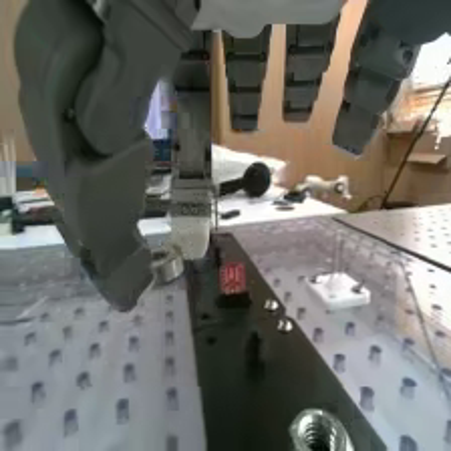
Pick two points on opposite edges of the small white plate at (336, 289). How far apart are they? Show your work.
True size ≈ 4.3 cm
Edges: (314, 292), (366, 286)
Size in the image = √((366 − 314)² + (292 − 286)²) = 52 px
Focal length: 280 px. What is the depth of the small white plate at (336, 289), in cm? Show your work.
Depth = focal length × true size ÷ size in the image = 280 × 4.3 ÷ 52 = 23.2 cm
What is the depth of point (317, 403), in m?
0.126
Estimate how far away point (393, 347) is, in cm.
17.0
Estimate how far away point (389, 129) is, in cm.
301.7
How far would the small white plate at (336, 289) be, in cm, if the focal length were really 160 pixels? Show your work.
Depth = focal length × true size ÷ size in the image = 160 × 4.3 ÷ 52 = 13.2 cm
